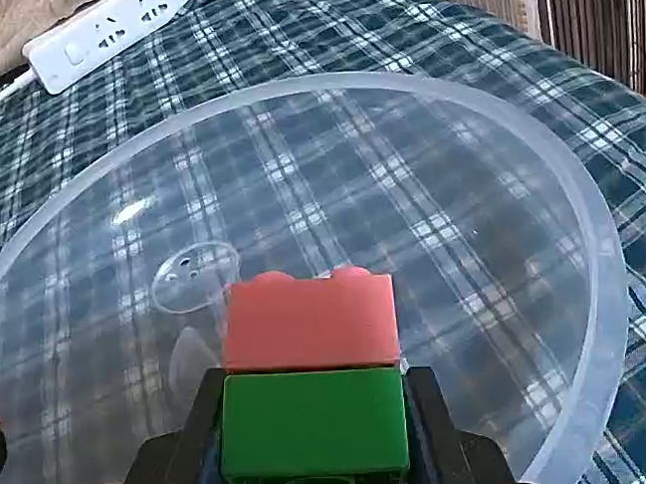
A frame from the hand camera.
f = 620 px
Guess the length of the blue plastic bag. I don't see the blue plastic bag anywhere in the frame.
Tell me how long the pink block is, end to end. 3.1 cm or so.
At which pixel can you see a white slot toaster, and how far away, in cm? This image doesn't seem to have a white slot toaster in it.
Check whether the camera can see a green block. Yes
